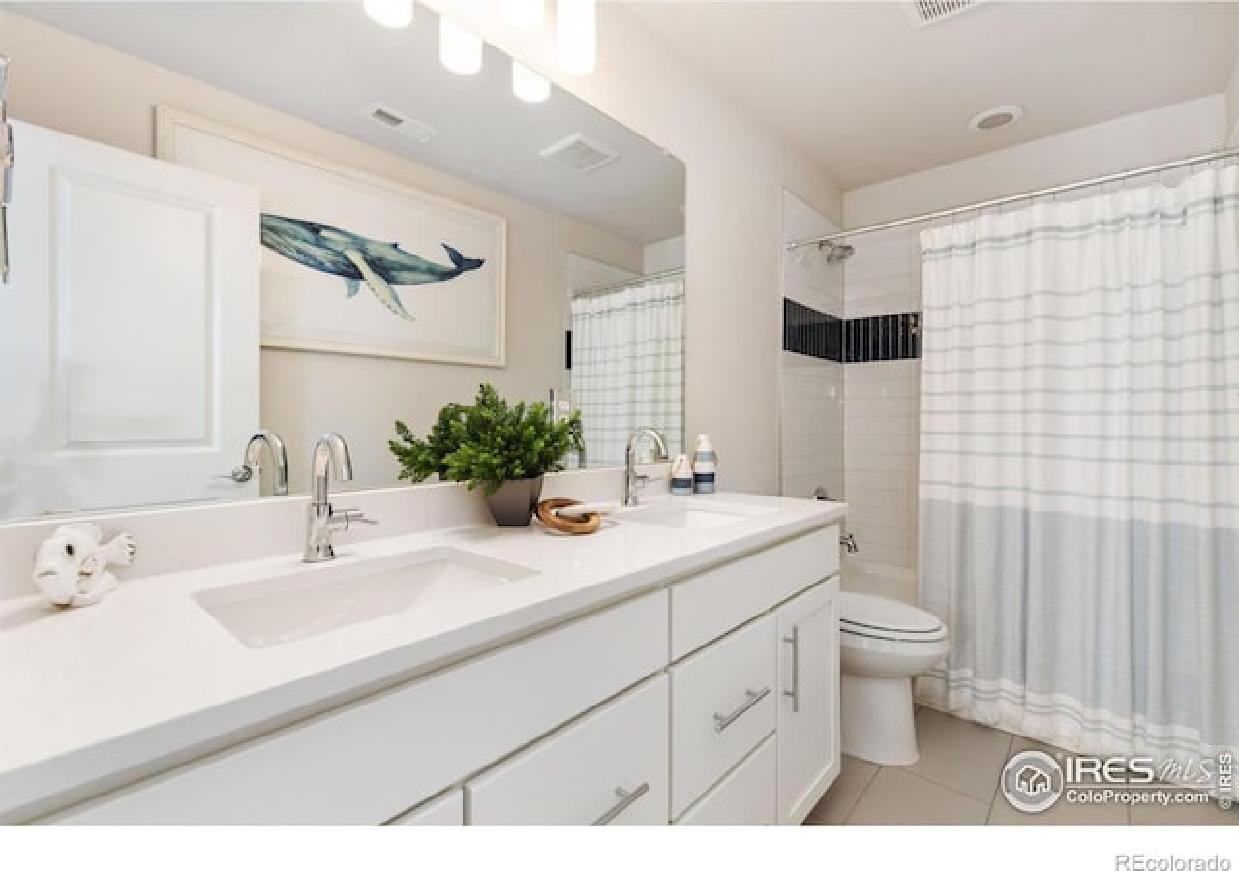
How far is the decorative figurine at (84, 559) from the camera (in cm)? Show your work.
Opposite edges: (34, 559), (134, 559)
Physical size: about 12.7 cm
Apparent size = 134 - 34 = 100 px
Focal length: about 560 px
Distance = focal length * physical size / apparent size = 560 * 12.7 / 100 = 71.1 cm
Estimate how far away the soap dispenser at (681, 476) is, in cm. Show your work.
Opposite edges: (681, 453), (681, 495)
Physical size: about 13.2 cm
Apparent size = 495 - 453 = 42 px
Distance = focal length * physical size / apparent size = 560 * 13.2 / 42 = 176.0 cm
